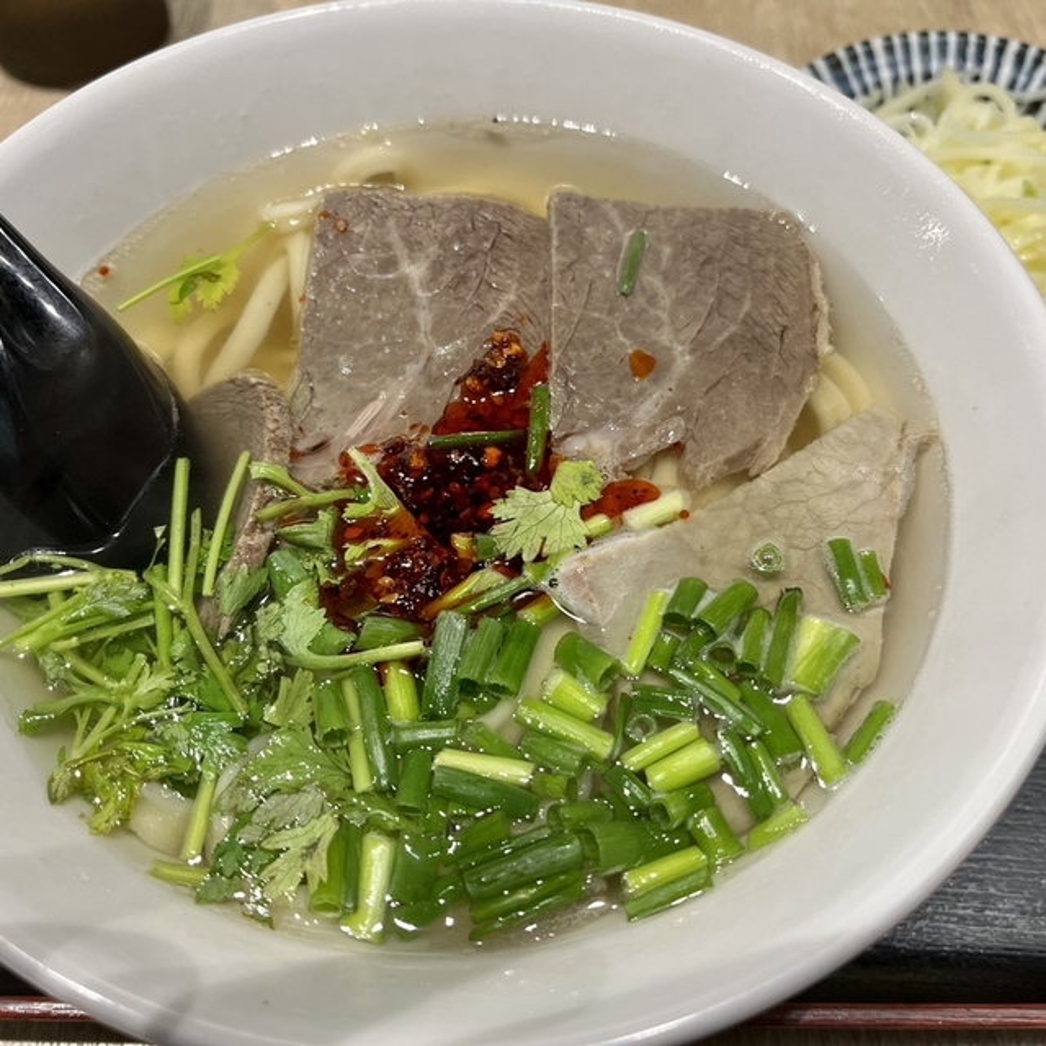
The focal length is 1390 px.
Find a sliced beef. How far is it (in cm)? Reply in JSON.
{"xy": [760, 514], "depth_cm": 25.0}
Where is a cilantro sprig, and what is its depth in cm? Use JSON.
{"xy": [200, 280], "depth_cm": 28.8}
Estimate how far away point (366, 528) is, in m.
0.25
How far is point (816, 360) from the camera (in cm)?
26.9
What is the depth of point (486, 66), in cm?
27.4
